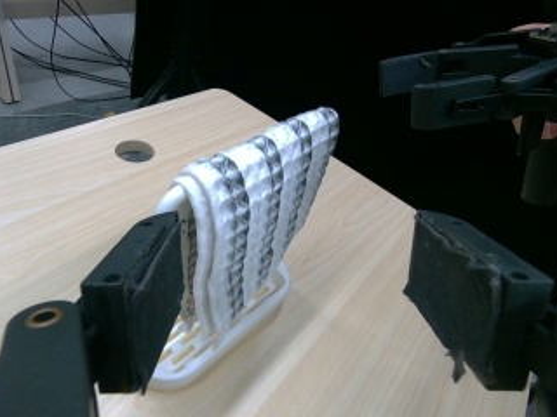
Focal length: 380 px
Q1. What's the range from the camera to the spot at column 214, row 367?
A: 6.3 inches
B: 12.2 inches
A1. B

Q2. What's the range from the camera to the spot at column 86, row 185?
A: 57.6 inches
B: 30.8 inches
C: 16.5 inches
A2. C

Q3. What's the range from the camera to the cloth at column 265, row 200?
A: 1.7 inches
B: 4.9 inches
C: 2.9 inches
D: 8.4 inches
A3. D

Q4. What's the range from the camera to the spot at column 462, row 231?
A: 3.4 inches
B: 1.7 inches
A4. A

Q5. What's the range from the camera to the spot at column 355, row 226?
A: 9.2 inches
B: 19.6 inches
C: 42.0 inches
A5. B

